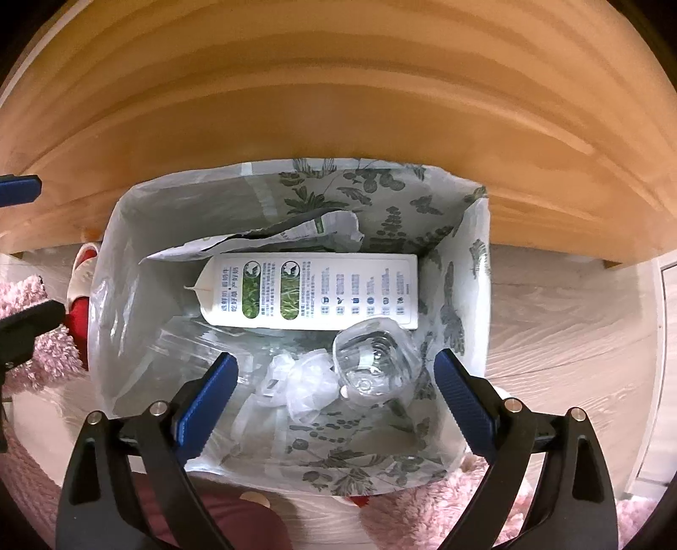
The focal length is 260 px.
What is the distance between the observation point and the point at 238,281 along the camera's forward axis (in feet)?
0.721

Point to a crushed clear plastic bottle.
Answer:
(372, 360)

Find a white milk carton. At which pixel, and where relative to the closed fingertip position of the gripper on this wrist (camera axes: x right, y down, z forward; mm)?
(313,291), offset (-20, -27, 88)

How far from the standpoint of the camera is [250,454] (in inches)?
5.10

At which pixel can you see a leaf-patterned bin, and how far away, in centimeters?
(381, 190), 15.5 centimeters

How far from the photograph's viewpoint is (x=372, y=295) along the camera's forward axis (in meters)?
0.216

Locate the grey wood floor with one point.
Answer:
(571,339)

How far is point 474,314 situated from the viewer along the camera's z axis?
124mm

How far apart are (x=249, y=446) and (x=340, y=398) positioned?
0.080 metres

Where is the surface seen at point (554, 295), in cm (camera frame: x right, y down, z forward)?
(35.7, 2.4, 31.7)

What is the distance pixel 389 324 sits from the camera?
203mm

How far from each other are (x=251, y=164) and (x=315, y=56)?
7.8 cm

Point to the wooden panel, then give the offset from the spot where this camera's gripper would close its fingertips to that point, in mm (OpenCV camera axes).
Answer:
(339, 105), offset (0, -116, -30)

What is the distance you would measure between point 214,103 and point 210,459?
0.192m

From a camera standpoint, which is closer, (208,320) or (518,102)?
(518,102)

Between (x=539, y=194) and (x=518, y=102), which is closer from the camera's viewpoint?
(x=518, y=102)

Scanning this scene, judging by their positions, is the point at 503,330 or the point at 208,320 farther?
the point at 503,330

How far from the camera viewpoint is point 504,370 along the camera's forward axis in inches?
11.27

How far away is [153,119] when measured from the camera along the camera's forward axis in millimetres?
91

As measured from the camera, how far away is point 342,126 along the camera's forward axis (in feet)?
0.370

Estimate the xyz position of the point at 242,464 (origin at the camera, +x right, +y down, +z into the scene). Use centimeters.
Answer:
(-5.6, 10.9, 11.9)

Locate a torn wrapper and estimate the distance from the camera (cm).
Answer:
[296, 232], 18.9 cm
